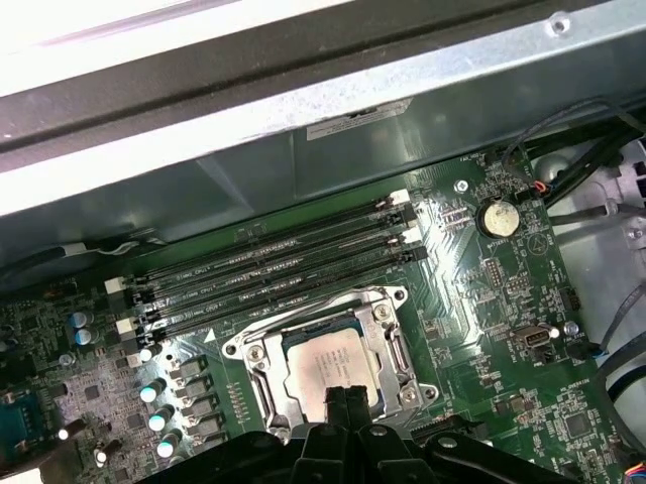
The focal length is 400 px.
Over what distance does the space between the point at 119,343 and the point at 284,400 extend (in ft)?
0.302

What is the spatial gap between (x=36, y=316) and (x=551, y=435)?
0.942 feet

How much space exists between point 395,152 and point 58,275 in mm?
179

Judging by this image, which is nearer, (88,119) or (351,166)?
(88,119)

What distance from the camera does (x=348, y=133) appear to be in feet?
0.401

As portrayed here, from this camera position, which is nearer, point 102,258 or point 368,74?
point 368,74

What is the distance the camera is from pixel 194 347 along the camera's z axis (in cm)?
21.2

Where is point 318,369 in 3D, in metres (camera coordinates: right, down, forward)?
(-0.002, 0.063, 0.207)

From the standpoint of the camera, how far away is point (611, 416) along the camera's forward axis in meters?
0.216

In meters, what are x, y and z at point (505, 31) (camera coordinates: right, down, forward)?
(0.033, -0.039, 0.071)

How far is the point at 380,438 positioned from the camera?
0.108 m

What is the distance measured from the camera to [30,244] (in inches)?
5.61

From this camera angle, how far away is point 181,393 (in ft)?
0.688

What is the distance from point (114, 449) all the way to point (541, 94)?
0.254 m

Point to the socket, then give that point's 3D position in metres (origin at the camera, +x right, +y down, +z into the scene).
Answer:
[321, 362], at (0.000, 0.060, 0.208)

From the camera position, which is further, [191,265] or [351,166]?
[191,265]

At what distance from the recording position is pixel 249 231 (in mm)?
215

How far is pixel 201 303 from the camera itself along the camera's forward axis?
212 millimetres
